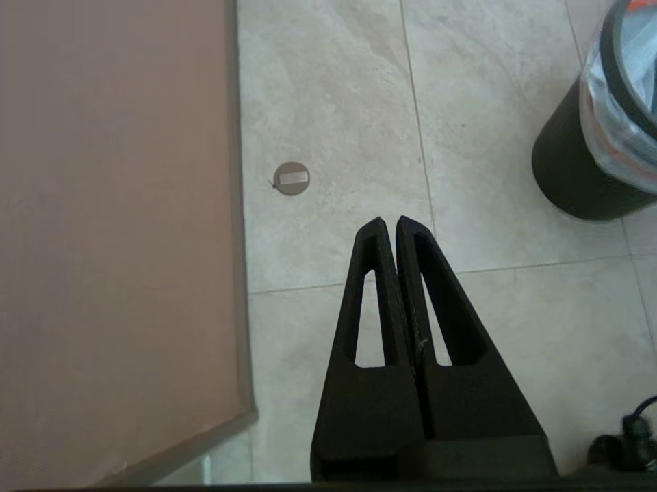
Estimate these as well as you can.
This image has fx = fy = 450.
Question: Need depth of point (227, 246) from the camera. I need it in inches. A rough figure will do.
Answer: 25 in

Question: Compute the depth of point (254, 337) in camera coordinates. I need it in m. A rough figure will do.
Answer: 0.67 m

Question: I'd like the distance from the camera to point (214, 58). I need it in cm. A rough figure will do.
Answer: 66 cm

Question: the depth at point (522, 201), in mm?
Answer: 699 mm

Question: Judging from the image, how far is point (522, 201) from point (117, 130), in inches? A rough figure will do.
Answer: 23 in

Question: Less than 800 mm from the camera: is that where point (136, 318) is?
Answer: yes

